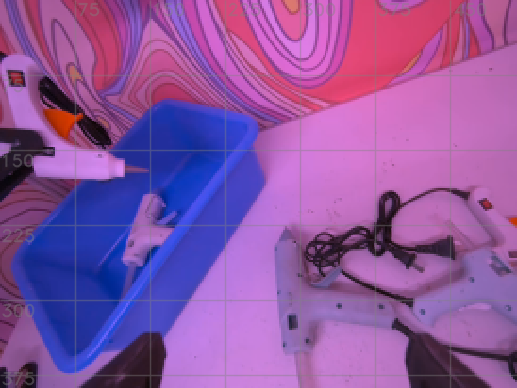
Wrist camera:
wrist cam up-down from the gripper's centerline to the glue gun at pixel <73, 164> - up: 8 millimetres
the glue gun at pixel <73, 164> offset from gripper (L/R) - left: 222 millimetres
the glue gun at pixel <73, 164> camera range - 258 millimetres
